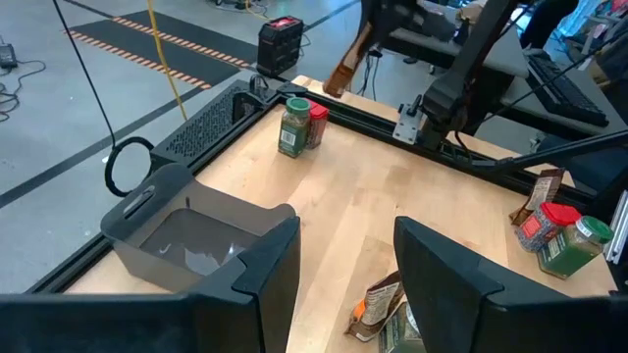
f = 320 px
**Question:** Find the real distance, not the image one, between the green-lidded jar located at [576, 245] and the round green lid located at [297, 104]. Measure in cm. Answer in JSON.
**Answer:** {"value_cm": 49.6}

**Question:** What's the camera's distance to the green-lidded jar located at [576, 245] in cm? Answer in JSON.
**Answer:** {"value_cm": 47.6}

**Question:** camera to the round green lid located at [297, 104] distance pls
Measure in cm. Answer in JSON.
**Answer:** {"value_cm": 56.8}

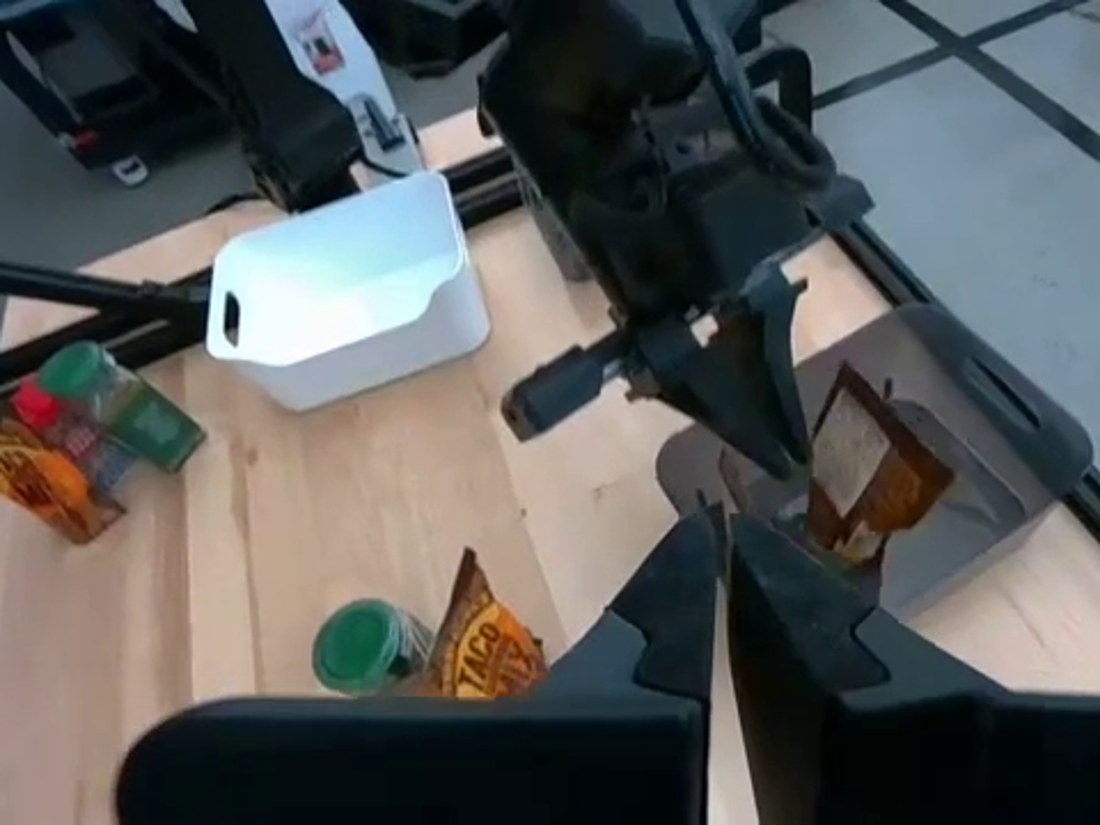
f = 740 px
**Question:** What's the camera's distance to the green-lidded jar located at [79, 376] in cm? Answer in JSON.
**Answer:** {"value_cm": 49.9}

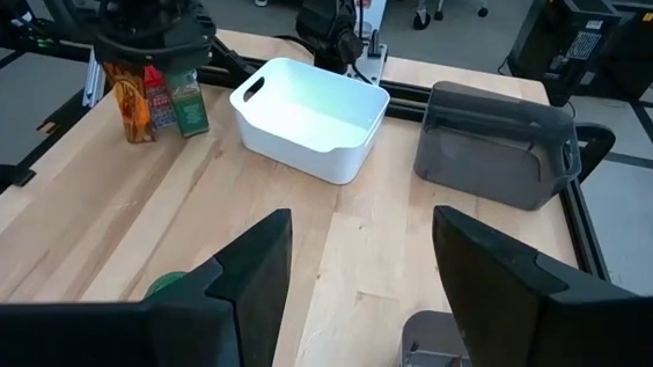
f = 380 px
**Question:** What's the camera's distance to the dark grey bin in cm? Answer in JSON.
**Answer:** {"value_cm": 48.9}

